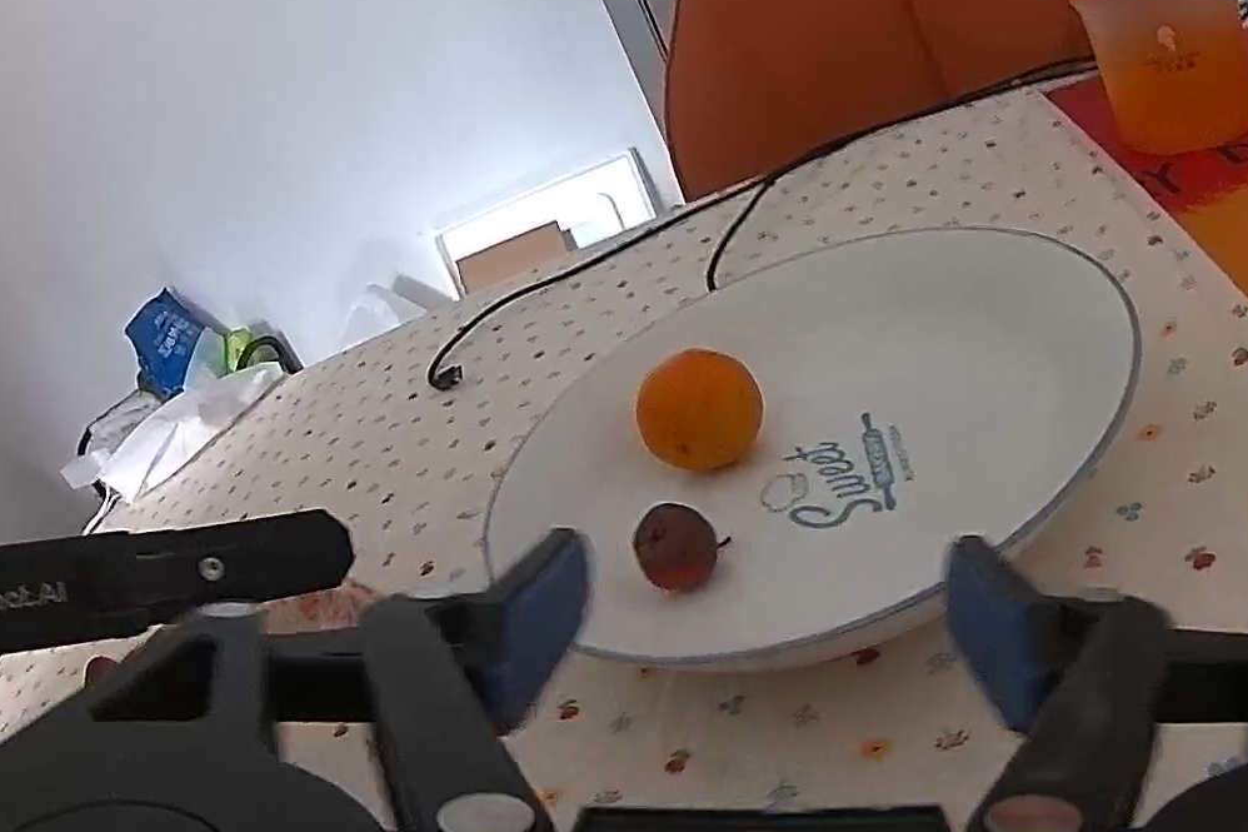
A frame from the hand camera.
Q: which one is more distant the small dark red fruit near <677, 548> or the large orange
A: The large orange.
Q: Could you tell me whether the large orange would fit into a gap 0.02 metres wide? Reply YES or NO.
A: NO.
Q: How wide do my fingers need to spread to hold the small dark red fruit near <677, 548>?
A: 0.025 metres.
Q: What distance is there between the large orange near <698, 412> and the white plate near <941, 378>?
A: 0.083 metres.
